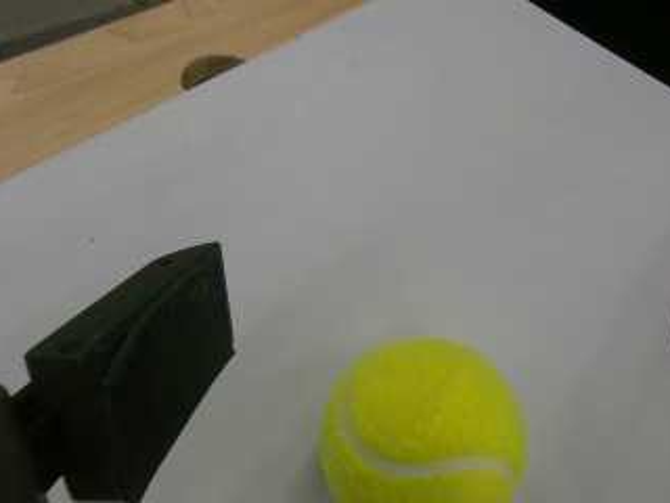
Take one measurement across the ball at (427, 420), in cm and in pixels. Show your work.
Physical span ≈ 6.0 cm
Edges: (323, 420), (522, 420)
Span in pixels = 522 - 323 = 199 px
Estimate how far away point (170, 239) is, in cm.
20.8
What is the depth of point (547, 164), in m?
0.28
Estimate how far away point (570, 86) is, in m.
0.33
